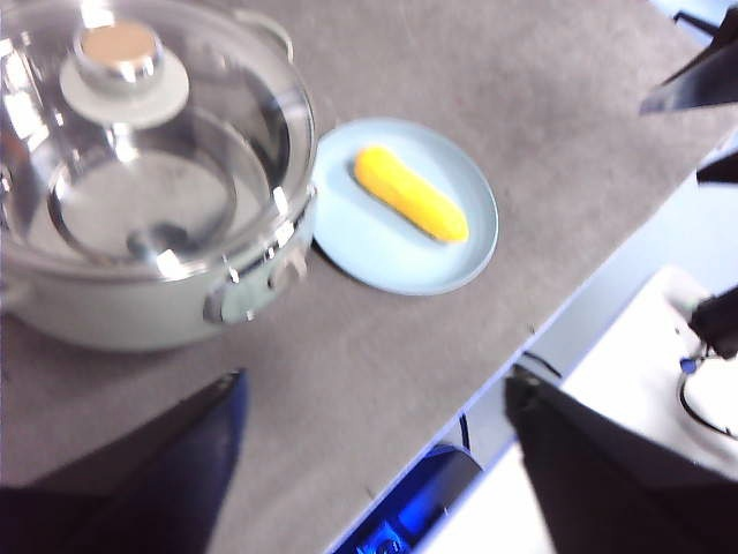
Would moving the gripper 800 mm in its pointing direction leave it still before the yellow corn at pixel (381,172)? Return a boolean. false
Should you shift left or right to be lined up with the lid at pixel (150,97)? left
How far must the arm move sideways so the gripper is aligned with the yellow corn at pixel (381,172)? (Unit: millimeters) right: 3 mm
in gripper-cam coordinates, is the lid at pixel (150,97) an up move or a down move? up
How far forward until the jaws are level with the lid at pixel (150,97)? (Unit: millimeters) about 214 mm
